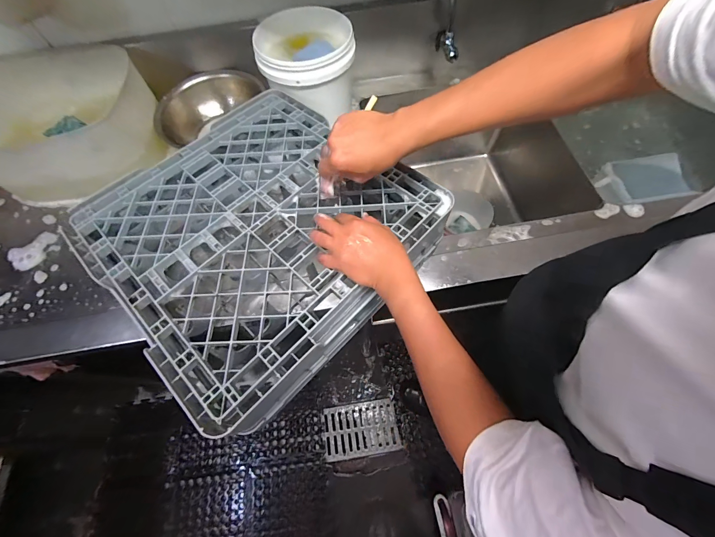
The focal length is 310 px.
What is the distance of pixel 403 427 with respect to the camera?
126.7 cm

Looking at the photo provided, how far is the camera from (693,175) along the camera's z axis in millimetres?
784

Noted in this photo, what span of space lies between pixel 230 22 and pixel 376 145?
655 mm

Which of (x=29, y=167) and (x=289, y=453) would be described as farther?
(x=289, y=453)

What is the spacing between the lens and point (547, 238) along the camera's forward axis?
0.62m

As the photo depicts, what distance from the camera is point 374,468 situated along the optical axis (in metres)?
1.22

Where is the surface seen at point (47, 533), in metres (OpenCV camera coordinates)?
(-1.022, 0.873, 1.024)

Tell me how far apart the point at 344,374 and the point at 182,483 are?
733 millimetres

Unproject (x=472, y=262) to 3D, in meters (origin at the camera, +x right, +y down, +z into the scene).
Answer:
(0.228, -0.011, 0.617)

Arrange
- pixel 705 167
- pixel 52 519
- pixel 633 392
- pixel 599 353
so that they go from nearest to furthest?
pixel 633 392, pixel 599 353, pixel 705 167, pixel 52 519

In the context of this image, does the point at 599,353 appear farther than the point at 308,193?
No

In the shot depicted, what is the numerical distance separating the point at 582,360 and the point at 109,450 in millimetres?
1583

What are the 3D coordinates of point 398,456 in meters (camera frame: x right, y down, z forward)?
(0.164, 0.745, 1.233)

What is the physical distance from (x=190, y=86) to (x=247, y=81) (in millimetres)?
148

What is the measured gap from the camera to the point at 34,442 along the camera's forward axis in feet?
3.58

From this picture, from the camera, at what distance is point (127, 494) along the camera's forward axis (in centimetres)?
114.9

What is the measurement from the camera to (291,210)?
1.734ft

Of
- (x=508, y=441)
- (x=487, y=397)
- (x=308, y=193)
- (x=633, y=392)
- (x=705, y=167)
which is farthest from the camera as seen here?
(x=705, y=167)

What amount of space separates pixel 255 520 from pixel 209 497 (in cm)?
19.3

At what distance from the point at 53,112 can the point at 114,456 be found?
118.2cm

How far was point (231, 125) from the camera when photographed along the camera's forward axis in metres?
0.63

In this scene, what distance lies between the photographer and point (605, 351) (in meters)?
0.24
